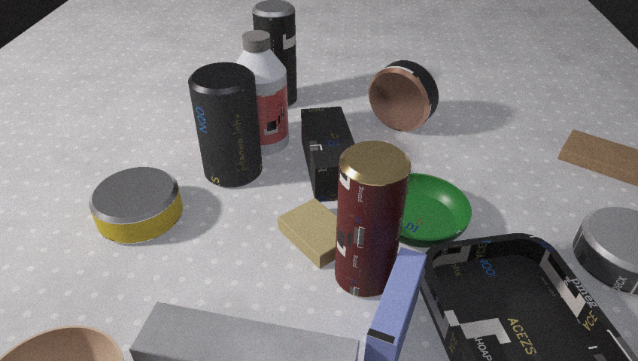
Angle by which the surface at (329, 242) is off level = 0°
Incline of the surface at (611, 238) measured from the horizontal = 0°
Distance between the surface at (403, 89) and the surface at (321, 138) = 12.9 cm
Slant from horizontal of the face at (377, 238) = 90°
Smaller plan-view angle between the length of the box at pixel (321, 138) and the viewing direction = 9°
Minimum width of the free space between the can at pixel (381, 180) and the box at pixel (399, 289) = 0.3 cm
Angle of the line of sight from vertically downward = 51°
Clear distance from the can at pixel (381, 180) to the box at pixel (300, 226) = 0.5 cm
